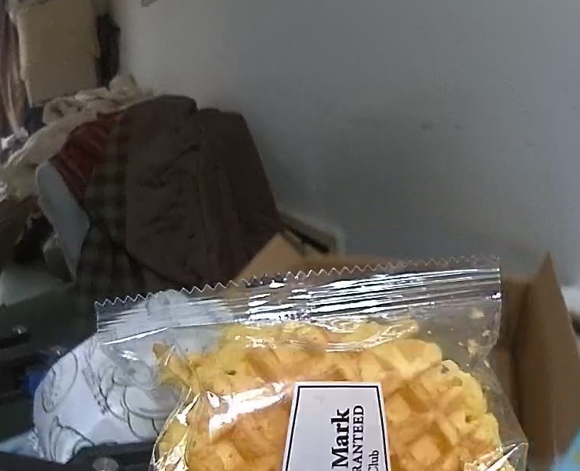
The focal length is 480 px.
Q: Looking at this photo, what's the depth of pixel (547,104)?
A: about 0.538 metres
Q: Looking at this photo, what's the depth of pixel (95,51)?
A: about 2.679 metres
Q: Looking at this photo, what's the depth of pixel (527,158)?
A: about 0.587 metres
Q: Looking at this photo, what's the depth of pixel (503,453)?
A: about 0.080 metres
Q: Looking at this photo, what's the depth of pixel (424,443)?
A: about 0.081 metres
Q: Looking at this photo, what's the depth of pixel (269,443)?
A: about 0.078 metres
